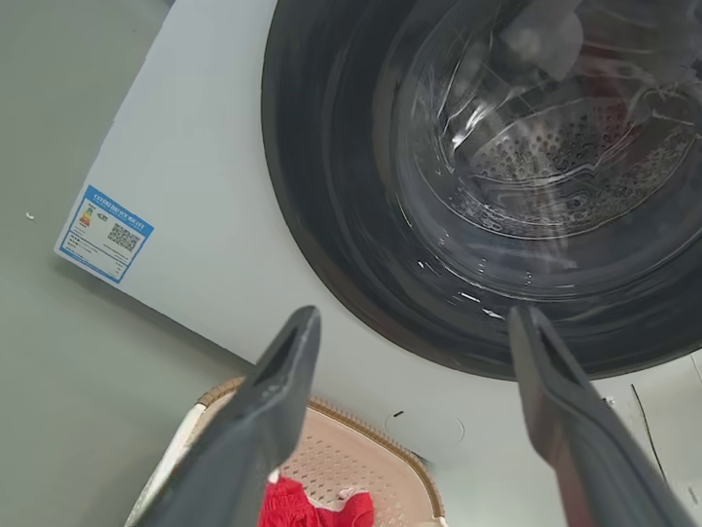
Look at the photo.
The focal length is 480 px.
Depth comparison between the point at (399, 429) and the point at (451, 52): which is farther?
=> I'd go with the point at (399, 429).
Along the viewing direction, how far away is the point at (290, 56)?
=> Around 37.6 cm.
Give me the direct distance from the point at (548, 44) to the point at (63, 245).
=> About 54.9 cm, straight-line.
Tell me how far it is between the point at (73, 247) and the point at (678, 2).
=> Approximately 62.4 cm.
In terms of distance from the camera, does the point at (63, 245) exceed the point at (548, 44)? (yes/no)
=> yes
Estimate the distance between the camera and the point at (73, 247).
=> The camera is 58.1 cm from the point at (73, 247).
